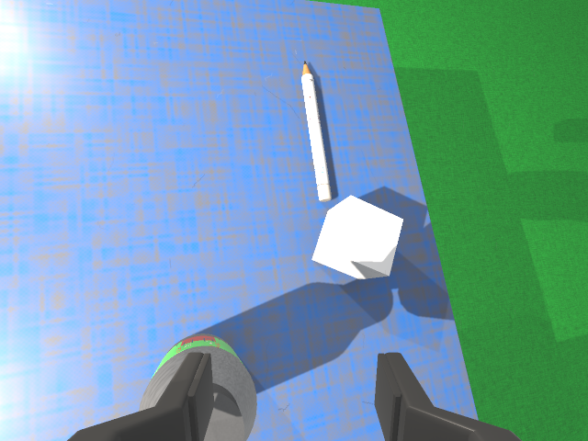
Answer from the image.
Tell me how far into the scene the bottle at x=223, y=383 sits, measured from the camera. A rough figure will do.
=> Roughly 133 millimeters from the viewpoint.
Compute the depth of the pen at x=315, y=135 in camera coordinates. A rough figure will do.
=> Roughly 262 millimeters.
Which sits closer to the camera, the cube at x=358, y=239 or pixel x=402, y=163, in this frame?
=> The cube at x=358, y=239 is closest.
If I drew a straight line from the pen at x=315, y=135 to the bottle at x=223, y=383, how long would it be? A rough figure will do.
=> Estimated: 191 millimeters.
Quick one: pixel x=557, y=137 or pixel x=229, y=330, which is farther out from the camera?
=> It would be pixel x=557, y=137.
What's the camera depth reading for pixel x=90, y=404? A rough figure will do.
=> It's roughly 191 millimeters from the lens.
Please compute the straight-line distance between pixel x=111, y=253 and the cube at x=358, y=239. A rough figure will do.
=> About 160 millimeters, straight-line.
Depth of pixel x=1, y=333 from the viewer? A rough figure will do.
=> I'd estimate 187 millimeters.
